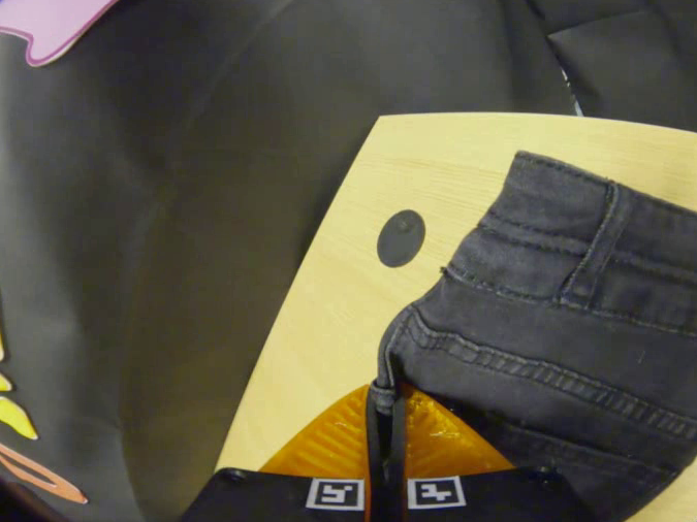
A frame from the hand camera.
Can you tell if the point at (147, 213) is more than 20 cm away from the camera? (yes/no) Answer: yes
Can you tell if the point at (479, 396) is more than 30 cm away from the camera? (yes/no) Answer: no
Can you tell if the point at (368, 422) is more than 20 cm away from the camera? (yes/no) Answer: no
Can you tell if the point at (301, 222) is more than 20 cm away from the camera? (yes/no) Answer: yes
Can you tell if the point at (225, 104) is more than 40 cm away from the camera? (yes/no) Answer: no
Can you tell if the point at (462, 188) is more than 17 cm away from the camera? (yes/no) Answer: yes
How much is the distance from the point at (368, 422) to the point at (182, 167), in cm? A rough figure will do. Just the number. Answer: 29
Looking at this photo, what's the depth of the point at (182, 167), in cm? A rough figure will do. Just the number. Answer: 28
